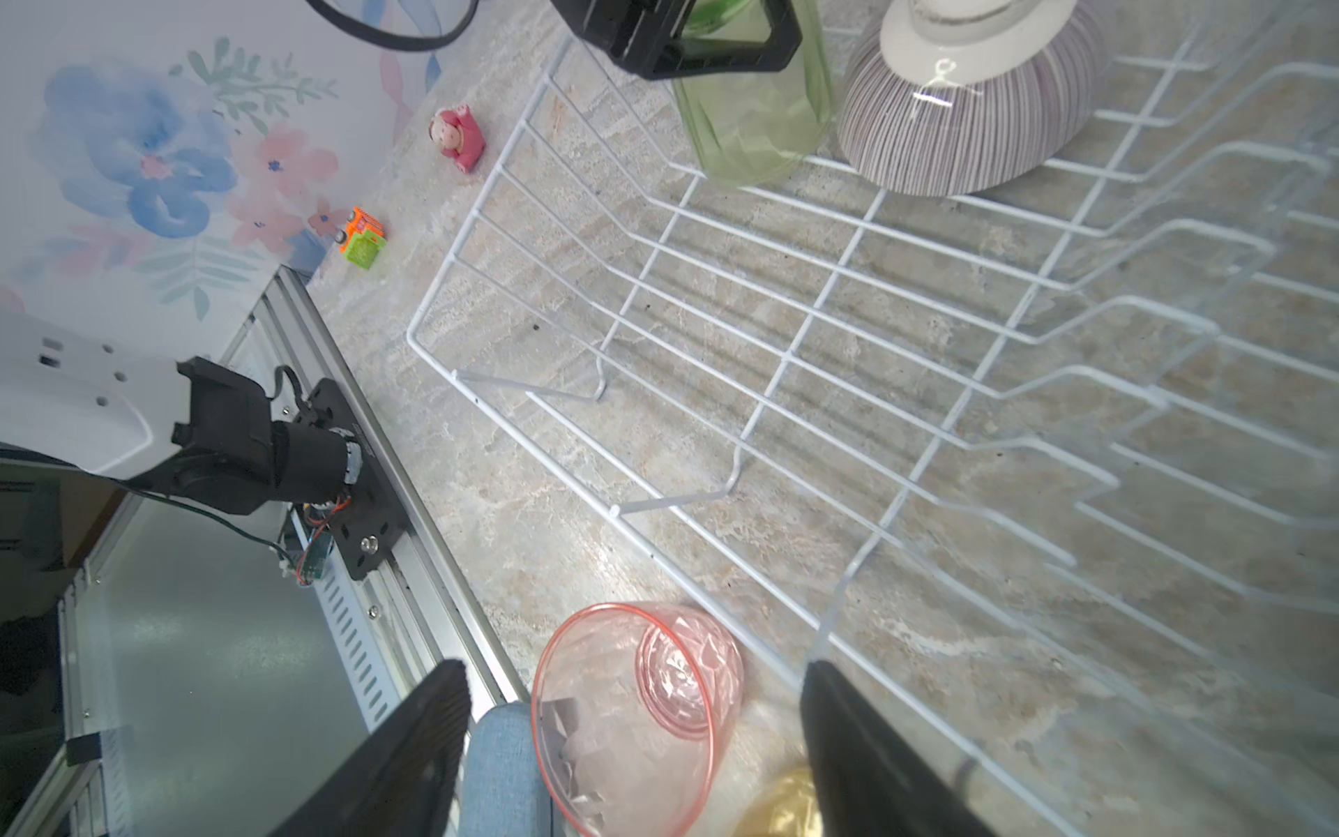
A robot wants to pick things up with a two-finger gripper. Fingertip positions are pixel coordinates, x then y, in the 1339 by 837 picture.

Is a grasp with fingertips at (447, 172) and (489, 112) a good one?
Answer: Yes

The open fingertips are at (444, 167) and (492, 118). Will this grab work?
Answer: Yes

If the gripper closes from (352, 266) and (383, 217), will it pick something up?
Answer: Yes

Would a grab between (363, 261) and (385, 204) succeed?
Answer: No

